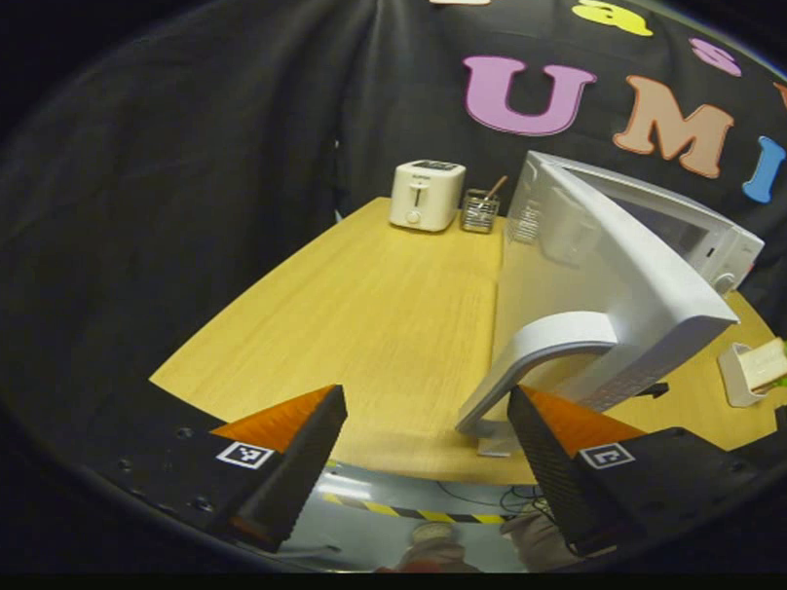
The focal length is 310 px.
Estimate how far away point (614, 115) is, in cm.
56.0
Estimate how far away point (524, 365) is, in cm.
12.4
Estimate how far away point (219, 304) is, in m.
0.591
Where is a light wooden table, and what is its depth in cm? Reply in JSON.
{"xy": [371, 314], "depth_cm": 39.3}
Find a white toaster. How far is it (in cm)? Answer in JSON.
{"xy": [428, 194], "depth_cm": 59.5}
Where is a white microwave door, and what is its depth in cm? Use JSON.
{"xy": [625, 276], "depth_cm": 11.3}
